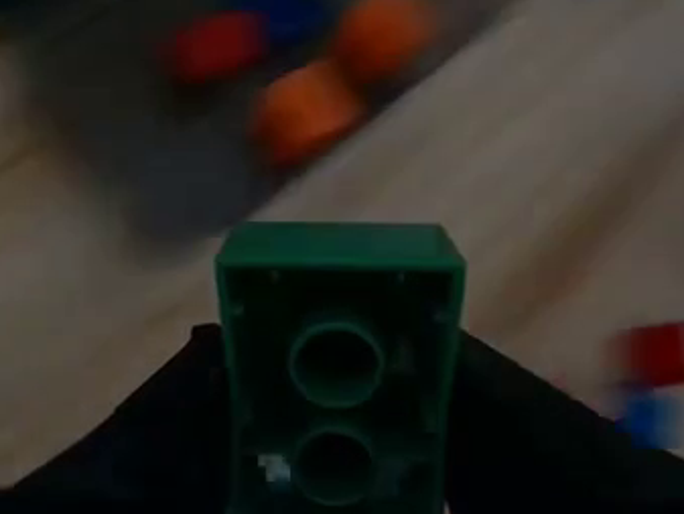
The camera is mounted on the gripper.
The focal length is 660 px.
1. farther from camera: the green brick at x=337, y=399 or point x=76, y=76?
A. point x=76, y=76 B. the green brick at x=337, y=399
A. point x=76, y=76
